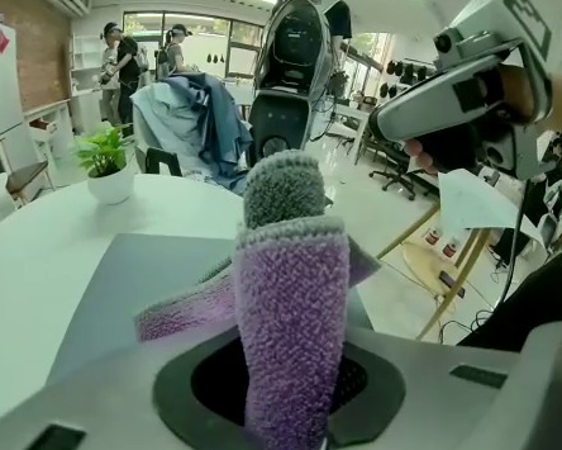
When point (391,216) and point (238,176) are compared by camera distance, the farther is point (391,216).
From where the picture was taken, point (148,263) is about 0.133 m away.
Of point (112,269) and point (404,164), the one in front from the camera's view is point (112,269).
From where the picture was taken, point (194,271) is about 0.137 m away.
